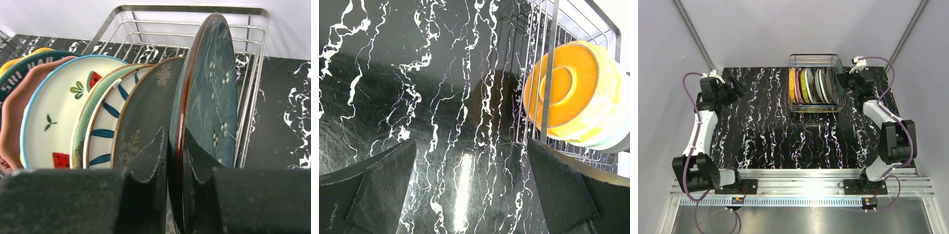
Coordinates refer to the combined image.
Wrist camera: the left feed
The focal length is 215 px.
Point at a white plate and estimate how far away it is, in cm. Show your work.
Pixel: (60, 113)
Edges: (23, 166), (95, 55)
Size in pixels = √((95 - 23)² + (166 - 55)²) = 132 px
Actual size ≈ 14.7 cm
Distance from the camera = focal length · actual size / size in pixels = 215 · 14.7 / 132 = 23.9 cm
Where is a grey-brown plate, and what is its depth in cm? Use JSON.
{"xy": [145, 108], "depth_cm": 20.3}
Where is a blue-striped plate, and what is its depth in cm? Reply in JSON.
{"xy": [109, 130], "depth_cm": 21.7}
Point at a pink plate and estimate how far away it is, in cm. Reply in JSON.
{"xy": [13, 119], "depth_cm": 24.2}
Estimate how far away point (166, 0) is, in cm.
39.7
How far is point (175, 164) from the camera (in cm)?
10.4
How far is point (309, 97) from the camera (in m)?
0.371
